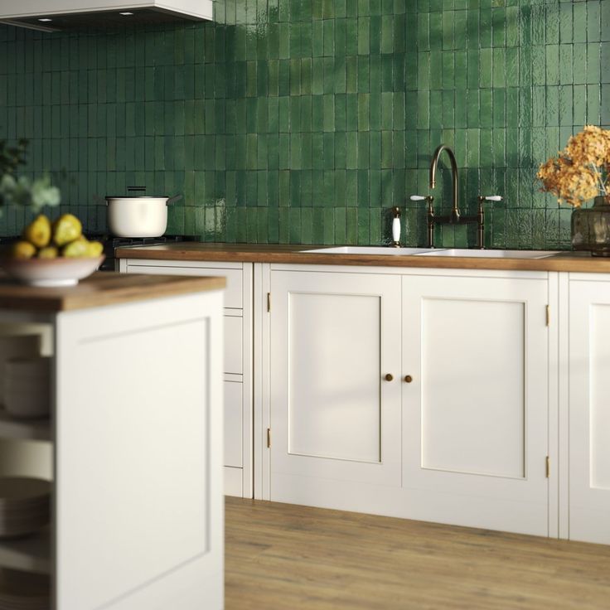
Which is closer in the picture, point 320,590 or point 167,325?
point 167,325

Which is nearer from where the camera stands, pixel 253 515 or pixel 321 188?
pixel 253 515

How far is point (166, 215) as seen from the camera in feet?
14.9

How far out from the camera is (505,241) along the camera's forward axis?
408 cm

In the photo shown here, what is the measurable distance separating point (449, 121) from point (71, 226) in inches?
83.7

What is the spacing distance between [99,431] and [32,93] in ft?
10.6

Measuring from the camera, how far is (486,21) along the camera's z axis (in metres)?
4.04

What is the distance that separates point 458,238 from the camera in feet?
13.6

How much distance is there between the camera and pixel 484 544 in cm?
338

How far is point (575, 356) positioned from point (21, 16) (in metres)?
2.80

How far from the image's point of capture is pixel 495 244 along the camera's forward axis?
13.4 feet

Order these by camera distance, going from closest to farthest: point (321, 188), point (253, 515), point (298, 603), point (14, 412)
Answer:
1. point (14, 412)
2. point (298, 603)
3. point (253, 515)
4. point (321, 188)

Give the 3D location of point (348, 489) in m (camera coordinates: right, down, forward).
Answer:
(0.16, 0.67, 3.74)

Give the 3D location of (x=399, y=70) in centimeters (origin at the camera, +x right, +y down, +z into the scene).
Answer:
(39, -96, 420)

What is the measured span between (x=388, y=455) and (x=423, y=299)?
0.57 meters

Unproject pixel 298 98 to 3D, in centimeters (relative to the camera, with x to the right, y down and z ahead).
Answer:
(-3, -89, 443)

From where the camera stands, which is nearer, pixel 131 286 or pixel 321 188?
pixel 131 286

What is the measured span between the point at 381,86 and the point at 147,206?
112cm

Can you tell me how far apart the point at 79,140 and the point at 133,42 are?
56 centimetres

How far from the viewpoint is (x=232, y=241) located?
4.64 meters

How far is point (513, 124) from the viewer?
13.2 feet

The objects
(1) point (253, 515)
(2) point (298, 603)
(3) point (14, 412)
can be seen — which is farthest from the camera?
(1) point (253, 515)

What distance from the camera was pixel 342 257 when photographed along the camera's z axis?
3.64 m
